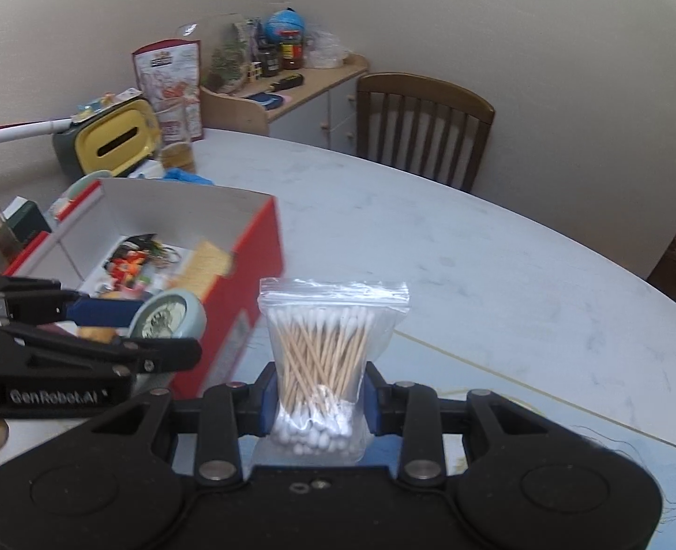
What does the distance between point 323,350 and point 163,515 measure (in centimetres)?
10.4

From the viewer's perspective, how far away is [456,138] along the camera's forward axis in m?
1.047

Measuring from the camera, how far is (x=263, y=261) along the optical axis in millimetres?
348

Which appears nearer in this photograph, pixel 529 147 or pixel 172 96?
pixel 172 96

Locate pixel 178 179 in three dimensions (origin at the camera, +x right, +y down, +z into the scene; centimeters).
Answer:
(-26.8, -16.3, 53.2)

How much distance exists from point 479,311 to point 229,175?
17.90 inches

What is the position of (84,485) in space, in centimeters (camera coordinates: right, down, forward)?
(-4.3, 3.6, 4.0)

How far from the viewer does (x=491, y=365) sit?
0.335 metres

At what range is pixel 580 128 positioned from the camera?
0.845m

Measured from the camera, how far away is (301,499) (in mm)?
49

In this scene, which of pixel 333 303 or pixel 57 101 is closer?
pixel 333 303

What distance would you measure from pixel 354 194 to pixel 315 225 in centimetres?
9.5

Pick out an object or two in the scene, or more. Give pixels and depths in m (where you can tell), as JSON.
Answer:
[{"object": "glass", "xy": [179, 155]}, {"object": "yellow tissue holder", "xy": [114, 141], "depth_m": 0.520}, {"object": "box", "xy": [254, 268], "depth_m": 0.329}, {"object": "dispenser", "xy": [167, 317], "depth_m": 0.189}]

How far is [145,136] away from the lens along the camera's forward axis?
0.587m

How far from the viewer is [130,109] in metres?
0.521

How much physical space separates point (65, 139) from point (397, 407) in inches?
26.93

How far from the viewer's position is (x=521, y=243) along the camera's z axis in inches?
18.39

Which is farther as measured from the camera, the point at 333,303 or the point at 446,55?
the point at 446,55
